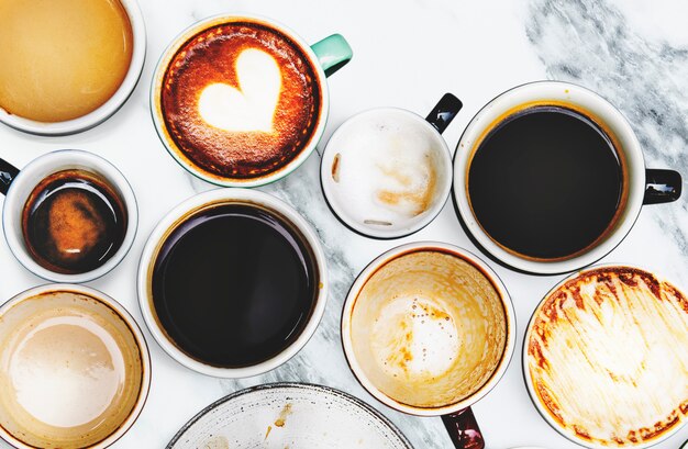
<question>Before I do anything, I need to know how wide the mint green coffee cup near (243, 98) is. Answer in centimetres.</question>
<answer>Approximately 8.9 cm.</answer>
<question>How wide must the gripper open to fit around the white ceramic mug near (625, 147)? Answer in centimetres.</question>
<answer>9.3 cm, roughly.</answer>
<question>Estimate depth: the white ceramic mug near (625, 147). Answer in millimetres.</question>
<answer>Maybe 482 mm.</answer>
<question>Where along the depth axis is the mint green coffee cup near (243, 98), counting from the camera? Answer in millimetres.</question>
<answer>It's roughly 491 mm from the lens.</answer>
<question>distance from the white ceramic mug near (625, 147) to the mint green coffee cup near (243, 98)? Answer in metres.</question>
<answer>0.193 m or so.</answer>
